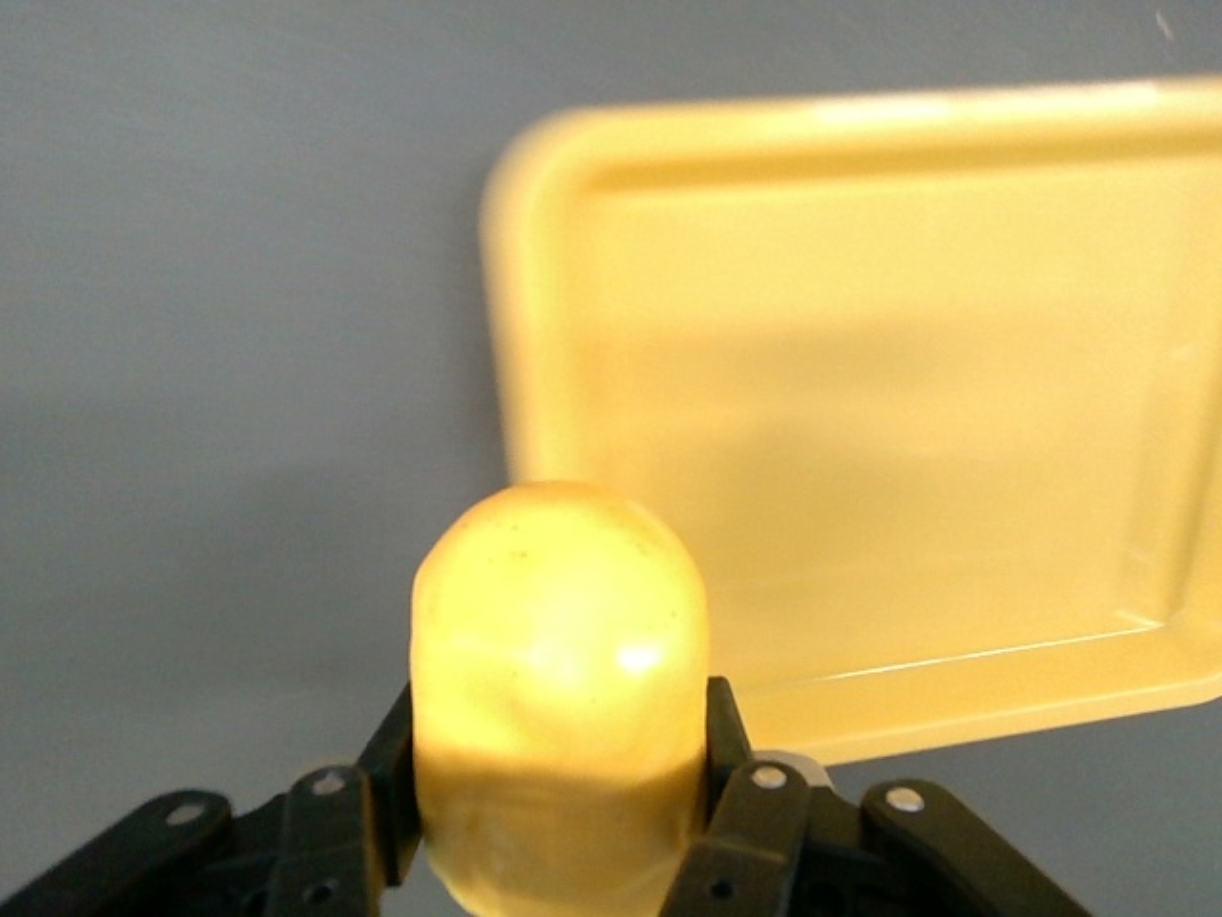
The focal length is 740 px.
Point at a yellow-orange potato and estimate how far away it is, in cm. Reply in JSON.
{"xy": [558, 667], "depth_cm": 12.1}
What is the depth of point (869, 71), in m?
0.258
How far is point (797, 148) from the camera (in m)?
0.248
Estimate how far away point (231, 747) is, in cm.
30.5
